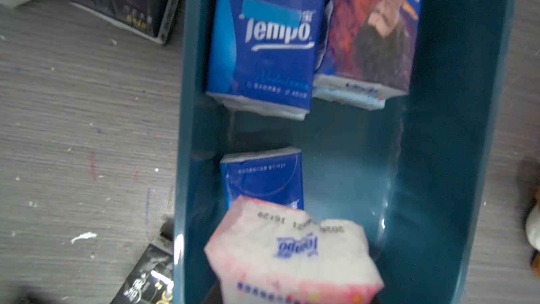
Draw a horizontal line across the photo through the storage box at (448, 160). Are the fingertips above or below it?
below
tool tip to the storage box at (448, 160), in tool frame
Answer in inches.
right: 3.9, up: 0.7 and forward: 2.2
